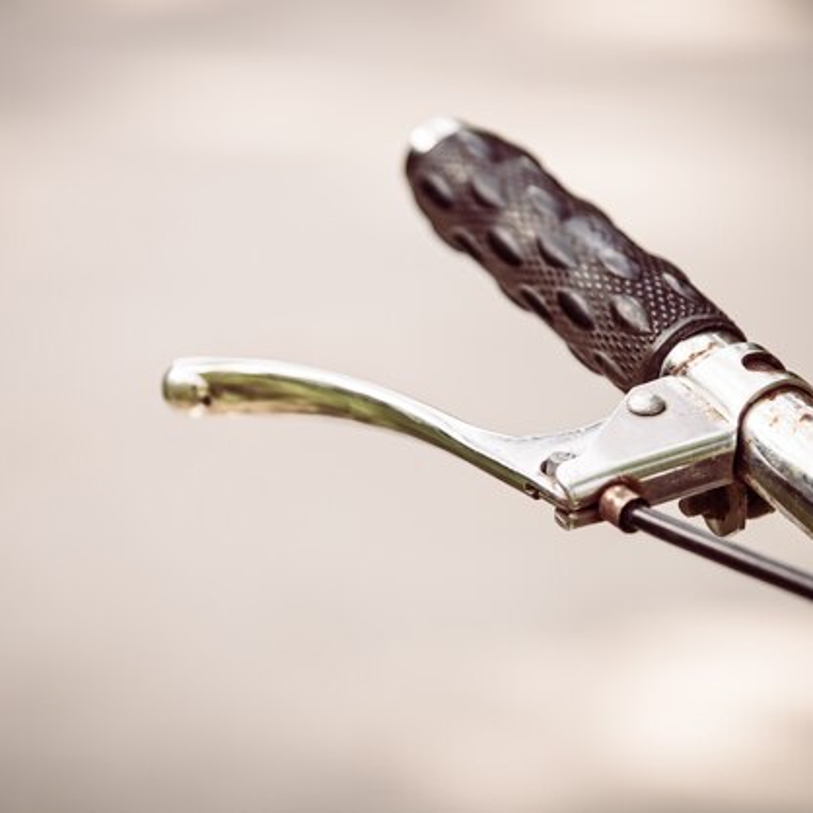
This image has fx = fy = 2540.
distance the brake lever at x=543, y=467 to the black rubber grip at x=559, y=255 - 10.1 cm.
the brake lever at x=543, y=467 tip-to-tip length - 13.4 cm.
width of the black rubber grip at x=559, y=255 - 3.3 cm.
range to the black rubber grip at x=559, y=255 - 67.2 cm.
